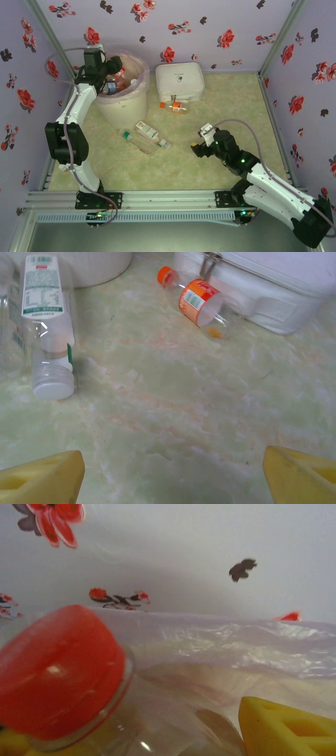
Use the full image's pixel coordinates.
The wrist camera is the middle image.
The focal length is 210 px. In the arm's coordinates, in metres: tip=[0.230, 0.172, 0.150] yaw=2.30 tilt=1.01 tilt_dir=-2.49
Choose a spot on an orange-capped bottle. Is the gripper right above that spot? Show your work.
Orange-capped bottle: at (197, 301)
Where the gripper would land: (157, 486)
Offset right in the image ~ 0.048 m
Offset up in the image ~ 0.227 m
Image right, in the arm's axes = (cos(yaw), sin(yaw)) = (cos(2.30), sin(2.30)) = (-0.666, 0.746)
Image up, in the arm's axes = (-sin(yaw), cos(yaw)) = (-0.746, -0.666)
Move = offset right * image right + offset up * image up = 0.048 * (-0.666, 0.746) + 0.227 * (-0.746, -0.666) = (-0.201, -0.115) m
New position = tip + move = (0.230, 0.172) + (-0.201, -0.115) = (0.029, 0.057) m
Length of the move = sqrt((-0.201)**2 + (-0.115)**2) = 0.232 m
Lined up (within 0.02 m)? 0.232 >= 0.02, so no
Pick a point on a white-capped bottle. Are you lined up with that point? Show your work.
White-capped bottle: at (48, 341)
Where the gripper would land: (157, 486)
Offset right in the image ~ -0.131 m
Offset up in the image ~ 0.142 m
Image right, in the arm's axes = (cos(yaw), sin(yaw)) = (cos(2.30), sin(2.30)) = (-0.666, 0.746)
Image up, in the arm's axes = (-sin(yaw), cos(yaw)) = (-0.746, -0.666)
Move = offset right * image right + offset up * image up = -0.131 * (-0.666, 0.746) + 0.142 * (-0.746, -0.666) = (-0.019, -0.192) m
New position = tip + move = (0.230, 0.172) + (-0.019, -0.192) = (0.211, -0.020) m
Length of the move = sqrt((-0.019)**2 + (-0.192)**2) = 0.193 m
Lined up (within 0.02 m)? 0.193 >= 0.02, so no
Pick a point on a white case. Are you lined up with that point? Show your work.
White case: at (273, 284)
Where the gripper would land: (157, 486)
Offset right in the image ~ 0.155 m
Offset up in the image ~ 0.245 m
Image right, in the arm's axes = (cos(yaw), sin(yaw)) = (cos(2.30), sin(2.30)) = (-0.666, 0.746)
Image up, in the arm's axes = (-sin(yaw), cos(yaw)) = (-0.746, -0.666)
Move = offset right * image right + offset up * image up = 0.155 * (-0.666, 0.746) + 0.245 * (-0.746, -0.666) = (-0.286, -0.048) m
New position = tip + move = (0.230, 0.172) + (-0.286, -0.048) = (-0.056, 0.124) m
Length of the move = sqrt((-0.286)**2 + (-0.048)**2) = 0.290 m
Lined up (within 0.02 m)? 0.290 >= 0.02, so no
